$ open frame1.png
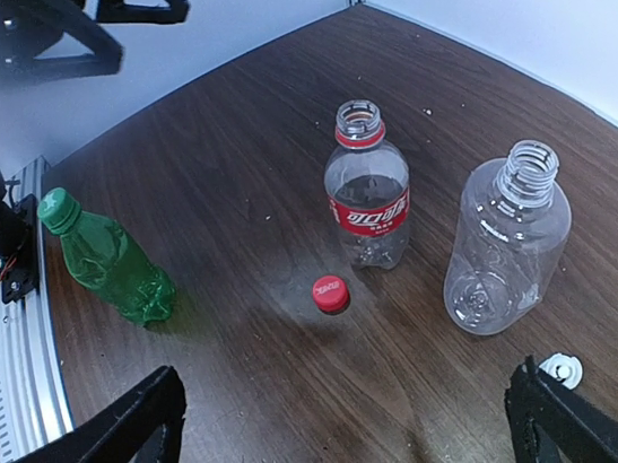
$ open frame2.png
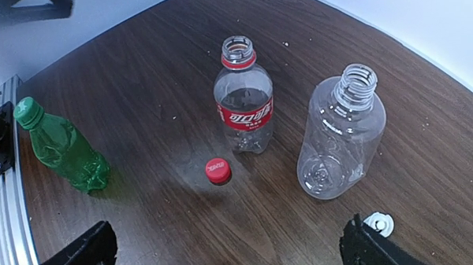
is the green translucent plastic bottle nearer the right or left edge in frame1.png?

left

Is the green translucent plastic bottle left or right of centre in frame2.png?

left

